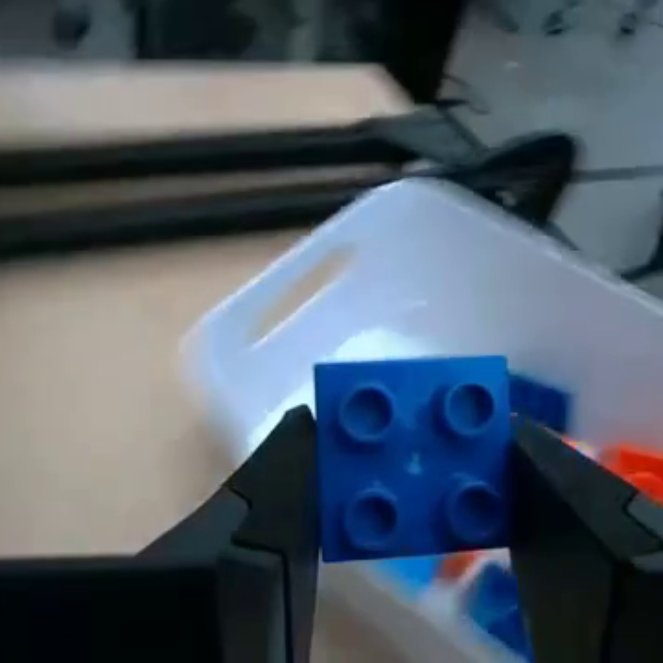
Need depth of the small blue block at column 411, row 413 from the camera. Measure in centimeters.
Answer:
I'd estimate 8.7 cm.
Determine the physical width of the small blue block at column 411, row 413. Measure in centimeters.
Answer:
Just about 2.8 cm.
